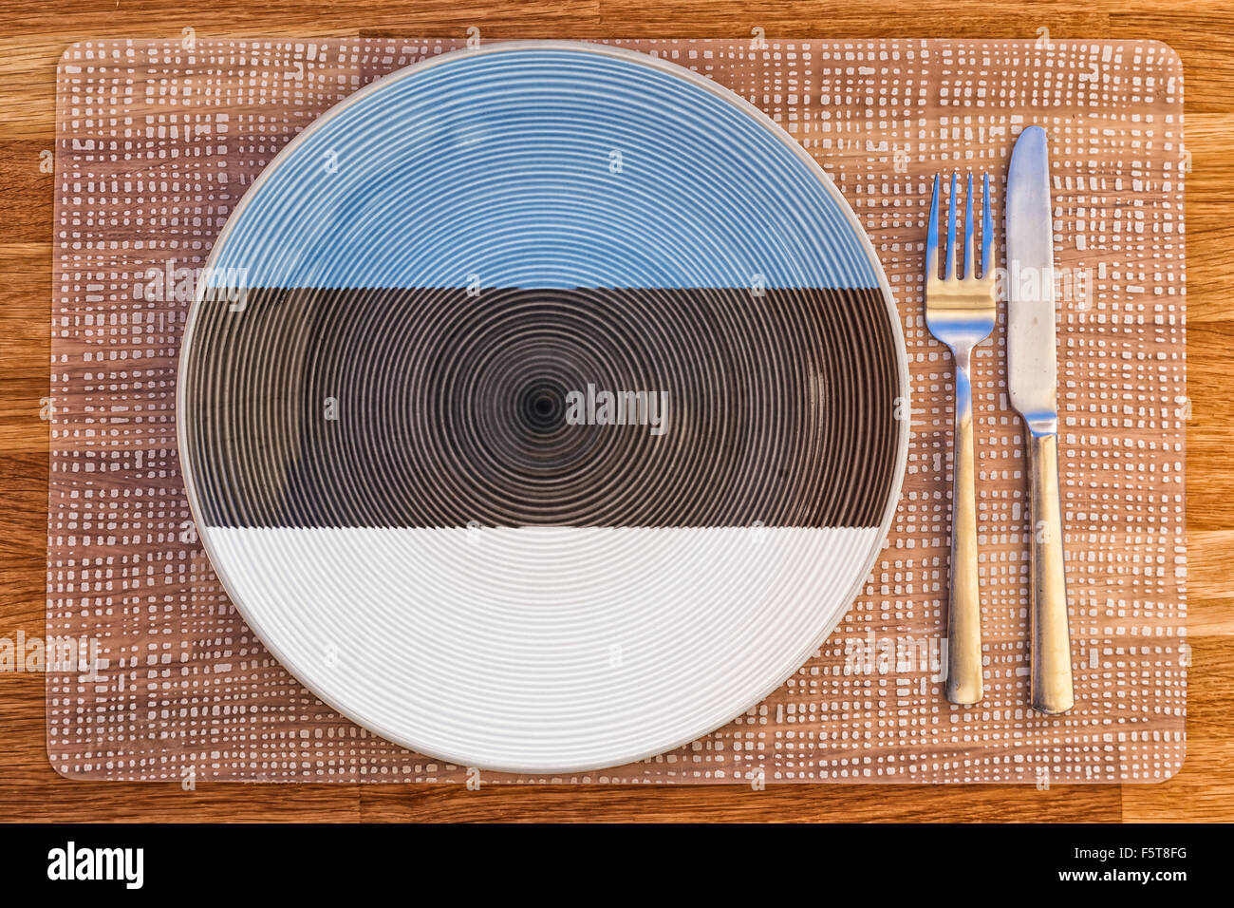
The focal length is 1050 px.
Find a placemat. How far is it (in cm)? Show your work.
Pixel: (888, 644)
Edges: (50, 419), (1183, 410)
Apparent span = √((1183 − 50)² + (419 − 410)²) = 1133 px
Real span ≈ 43.8 cm
Distance from the camera = focal length × real span / apparent span = 1050 × 43.8 / 1133 = 40.6 cm
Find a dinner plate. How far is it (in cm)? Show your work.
Pixel: (543, 407)
Edges: (370, 729), (711, 82)
Apparent span = √((711 − 370)² + (729 − 82)²) = 731 px
Real span ≈ 27.2 cm
Distance from the camera = focal length × real span / apparent span = 1050 × 27.2 / 731 = 39.1 cm
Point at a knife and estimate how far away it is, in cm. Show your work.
Pixel: (1037, 407)
Edges: (1027, 131), (1052, 714)
Apparent span = √((1052 − 1027)² + (714 − 131)²) = 584 px
Real span ≈ 22.1 cm
Distance from the camera = focal length × real span / apparent span = 1050 × 22.1 / 584 = 39.7 cm
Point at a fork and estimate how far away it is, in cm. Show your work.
Pixel: (962, 332)
Edges: (955, 177), (962, 703)
Apparent span = √((962 − 955)² + (703 − 177)²) = 526 px
Real span ≈ 19.9 cm
Distance from the camera = focal length × real span / apparent span = 1050 × 19.9 / 526 = 39.7 cm
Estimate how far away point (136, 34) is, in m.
0.410
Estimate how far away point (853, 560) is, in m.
0.381
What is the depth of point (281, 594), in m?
0.387
